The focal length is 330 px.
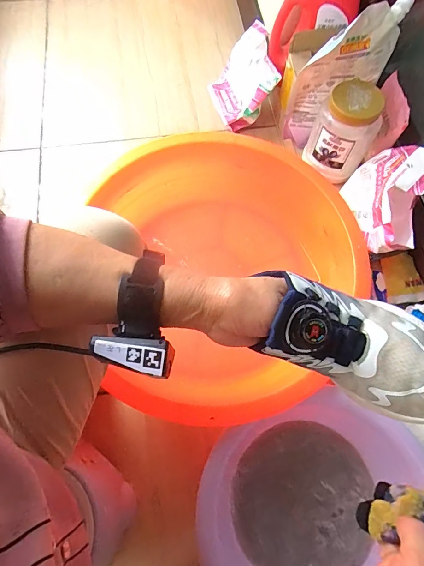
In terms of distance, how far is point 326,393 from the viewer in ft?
1.69

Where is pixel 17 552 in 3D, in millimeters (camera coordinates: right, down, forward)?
(-105, 146, 179)

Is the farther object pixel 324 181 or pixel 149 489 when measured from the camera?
pixel 324 181

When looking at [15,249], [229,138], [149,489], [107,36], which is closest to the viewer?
[15,249]

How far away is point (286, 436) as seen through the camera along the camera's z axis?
56.7cm

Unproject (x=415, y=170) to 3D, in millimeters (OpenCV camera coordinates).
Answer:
(337, -186, 547)

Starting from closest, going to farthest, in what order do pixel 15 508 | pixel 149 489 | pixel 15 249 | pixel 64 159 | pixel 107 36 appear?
pixel 15 508, pixel 15 249, pixel 149 489, pixel 64 159, pixel 107 36

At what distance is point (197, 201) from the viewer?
2.440 feet

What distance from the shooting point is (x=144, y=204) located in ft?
2.32

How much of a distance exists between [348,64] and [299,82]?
88 millimetres

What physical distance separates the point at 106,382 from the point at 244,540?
1.086ft

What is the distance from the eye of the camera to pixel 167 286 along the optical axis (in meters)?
0.28

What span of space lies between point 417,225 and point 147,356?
0.54 metres

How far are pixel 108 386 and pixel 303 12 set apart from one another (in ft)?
2.65

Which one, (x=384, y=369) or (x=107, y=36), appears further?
(x=107, y=36)

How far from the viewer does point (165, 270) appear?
282 mm

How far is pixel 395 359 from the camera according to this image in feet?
0.87

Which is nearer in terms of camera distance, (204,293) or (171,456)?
(204,293)

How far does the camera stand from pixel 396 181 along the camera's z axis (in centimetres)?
54.3

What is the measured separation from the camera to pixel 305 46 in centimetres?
71.7

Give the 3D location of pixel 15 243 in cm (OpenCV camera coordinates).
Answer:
(-15.5, -3.1, 26.0)

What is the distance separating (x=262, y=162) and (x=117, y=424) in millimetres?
588

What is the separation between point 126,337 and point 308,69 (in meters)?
0.58
